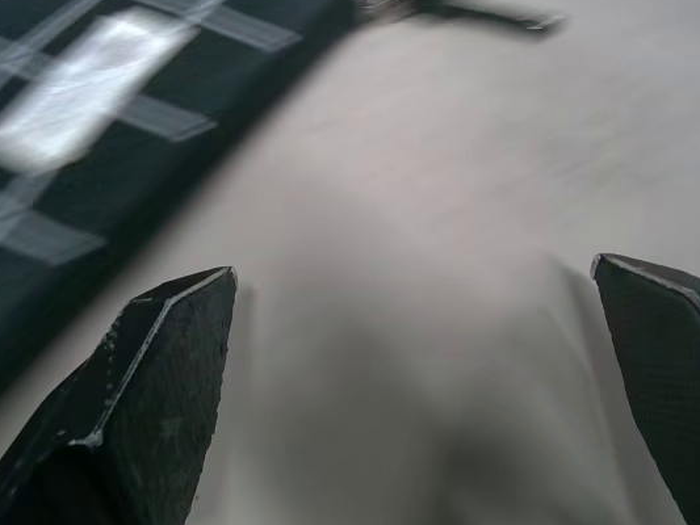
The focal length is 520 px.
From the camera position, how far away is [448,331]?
104 mm

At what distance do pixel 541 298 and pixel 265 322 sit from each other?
5.7cm

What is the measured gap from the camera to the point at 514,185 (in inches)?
4.82

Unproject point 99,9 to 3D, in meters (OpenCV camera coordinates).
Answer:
(-0.084, -0.085, 0.175)

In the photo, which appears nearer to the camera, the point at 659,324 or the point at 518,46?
the point at 659,324

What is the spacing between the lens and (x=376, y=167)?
0.130 meters

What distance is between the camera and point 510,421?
3.70 inches

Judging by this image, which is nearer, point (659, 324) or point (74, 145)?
point (659, 324)

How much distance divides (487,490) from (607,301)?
1.65 inches

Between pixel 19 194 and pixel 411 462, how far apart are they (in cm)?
11.1

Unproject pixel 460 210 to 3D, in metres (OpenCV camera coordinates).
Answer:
(0.026, -0.012, 0.120)

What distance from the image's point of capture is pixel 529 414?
94 millimetres

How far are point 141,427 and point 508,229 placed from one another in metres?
0.085

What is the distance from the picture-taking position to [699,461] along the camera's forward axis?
6.7 centimetres

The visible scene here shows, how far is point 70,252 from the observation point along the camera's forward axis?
0.379 ft

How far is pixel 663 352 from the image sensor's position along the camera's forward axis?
0.074m

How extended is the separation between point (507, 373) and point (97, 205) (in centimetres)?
9.8

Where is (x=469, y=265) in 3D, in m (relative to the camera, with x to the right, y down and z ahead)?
(0.026, 0.001, 0.112)

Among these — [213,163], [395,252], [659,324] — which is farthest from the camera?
[213,163]

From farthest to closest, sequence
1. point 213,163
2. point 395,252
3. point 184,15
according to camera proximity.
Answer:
point 184,15, point 213,163, point 395,252

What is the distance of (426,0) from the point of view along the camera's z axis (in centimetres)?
16.8

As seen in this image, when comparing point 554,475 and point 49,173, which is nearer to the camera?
point 554,475

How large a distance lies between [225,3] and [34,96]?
0.064 metres
